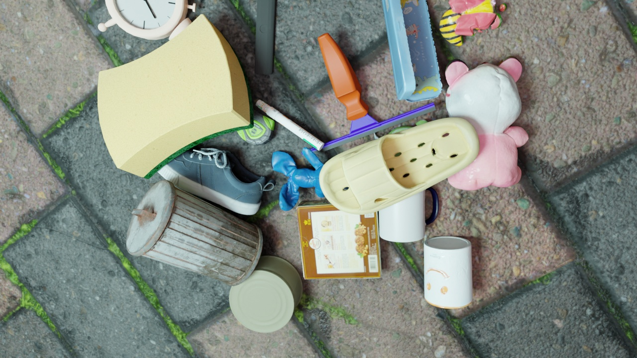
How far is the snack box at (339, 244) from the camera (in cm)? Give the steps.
Opposite edges: (300, 239), (380, 239)
Real size parallel to the image plane ≈ 14.7 cm
Size in the image = 380 - 300 = 80 px
Focal length ≈ 460 px
Distance = focal length * real size / size in the image = 460 * 14.7 / 80 = 84.5 cm
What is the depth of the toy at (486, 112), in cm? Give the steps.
Opposite edges: (485, 63), (489, 186)
Real size parallel to the image plane ≈ 19.9 cm
Size in the image = sqrt((489 - 485)^2 + (186 - 63)^2) = 123 px
Distance = focal length * real size / size in the image = 460 * 19.9 / 123 = 74.4 cm
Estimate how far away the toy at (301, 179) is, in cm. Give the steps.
Opposite edges: (284, 151), (284, 211)
Real size parallel to the image plane ≈ 10.5 cm
Size in the image = 211 - 151 = 60 px
Distance = focal length * real size / size in the image = 460 * 10.5 / 60 = 80.5 cm
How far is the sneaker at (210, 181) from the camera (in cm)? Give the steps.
Opposite edges: (163, 166), (259, 207)
Real size parallel to the image plane ≈ 19.1 cm
Size in the image = sqrt((259 - 163)^2 + (207 - 166)^2) = 104 px
Distance = focal length * real size / size in the image = 460 * 19.1 / 104 = 84.5 cm
